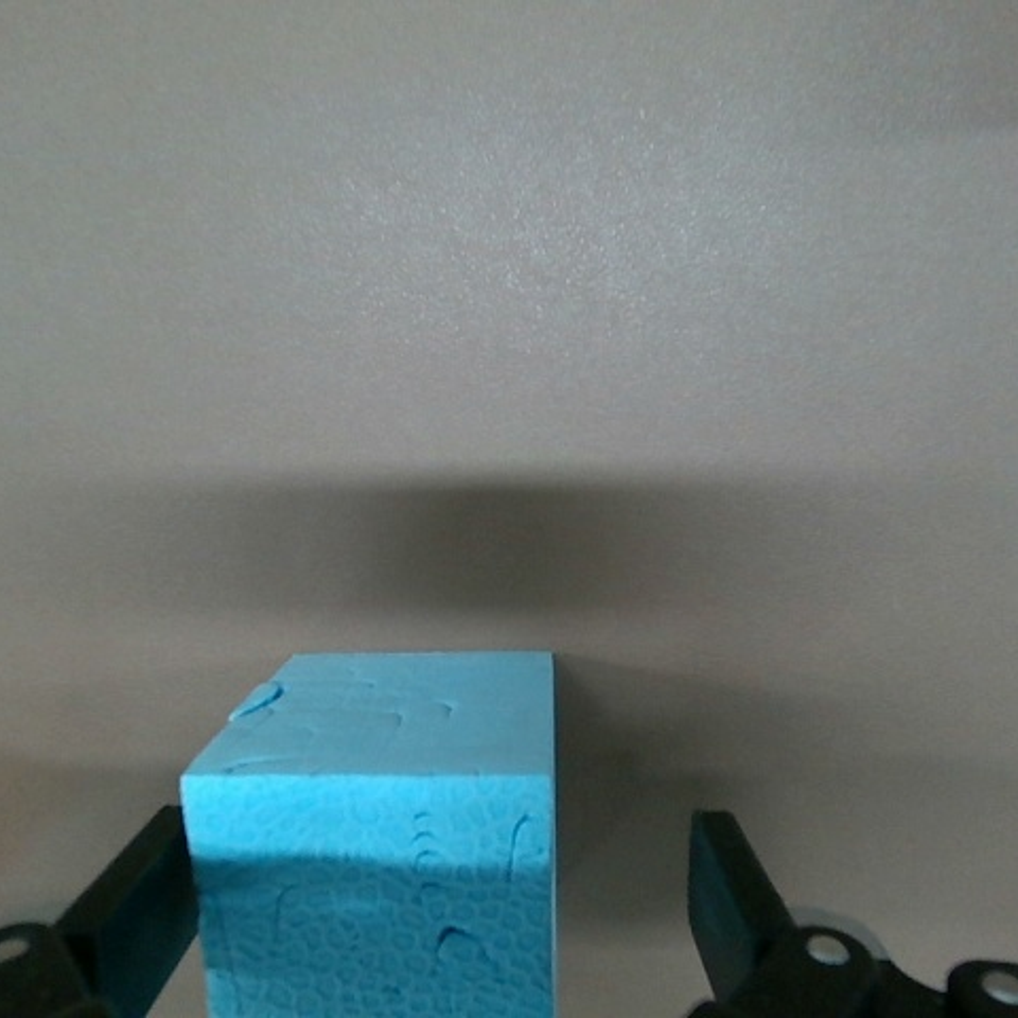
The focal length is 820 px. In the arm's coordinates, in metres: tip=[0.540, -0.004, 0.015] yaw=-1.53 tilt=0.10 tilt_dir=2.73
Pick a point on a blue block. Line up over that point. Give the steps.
Blue block: pixel (372, 800)
Spot straight below the gripper: (451, 828)
Error right in the image ≈ -0.008 m
Error up in the image ≈ 0.024 m
Image right, in the arm's axes = (cos(yaw), sin(yaw)) = (cos(-1.53), sin(-1.53)) = (0.041, -0.999)
Image up, in the arm's axes = (-sin(yaw), cos(yaw)) = (0.999, 0.041)
Move = error right * image right + error up * image up = -0.008 * (0.041, -0.999) + 0.024 * (0.999, 0.041) = (0.024, 0.009) m
New position = tip + move = (0.540, -0.004) + (0.024, 0.009) = (0.564, 0.005) m
Distance to move = sqrt(0.024^2 + 0.009^2) = 0.026 m
Lined up before the move (within 0.02 m)? 0.026 >= 0.02, so no
